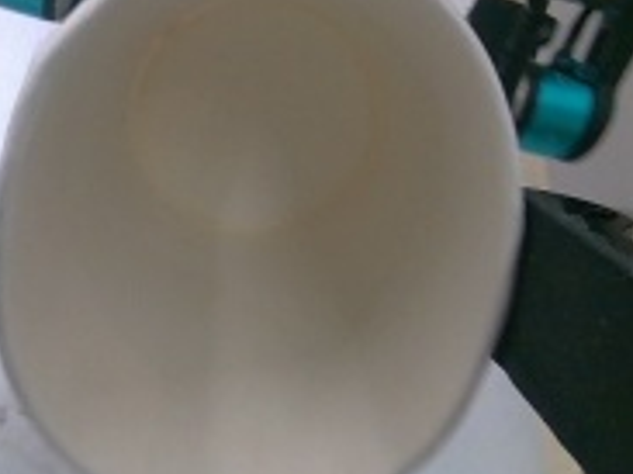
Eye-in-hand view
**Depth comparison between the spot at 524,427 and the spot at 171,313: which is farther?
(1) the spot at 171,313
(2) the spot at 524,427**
(2) the spot at 524,427

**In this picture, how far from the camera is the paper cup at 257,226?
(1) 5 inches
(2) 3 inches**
(1) 5 inches

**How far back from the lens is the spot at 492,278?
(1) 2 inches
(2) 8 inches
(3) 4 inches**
(3) 4 inches

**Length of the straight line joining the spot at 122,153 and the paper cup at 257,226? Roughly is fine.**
1 inch

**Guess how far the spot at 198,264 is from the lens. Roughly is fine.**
5 inches

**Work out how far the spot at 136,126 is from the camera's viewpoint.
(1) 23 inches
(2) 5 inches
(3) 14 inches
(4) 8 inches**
(2) 5 inches

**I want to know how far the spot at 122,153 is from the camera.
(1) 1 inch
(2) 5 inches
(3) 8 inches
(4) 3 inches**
(2) 5 inches

